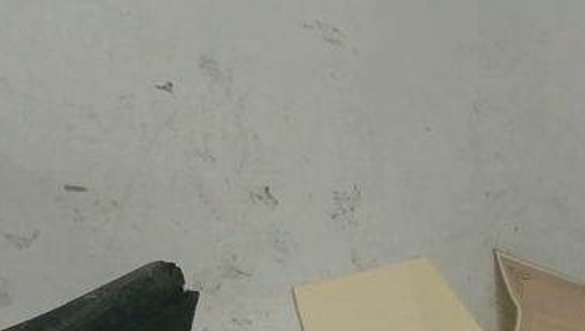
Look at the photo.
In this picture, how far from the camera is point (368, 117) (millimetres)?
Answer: 563
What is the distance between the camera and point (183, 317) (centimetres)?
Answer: 15
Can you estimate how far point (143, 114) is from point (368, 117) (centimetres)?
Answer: 19
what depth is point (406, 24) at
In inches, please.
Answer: 25
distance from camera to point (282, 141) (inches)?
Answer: 20
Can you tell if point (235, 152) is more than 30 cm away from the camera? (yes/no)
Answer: Yes
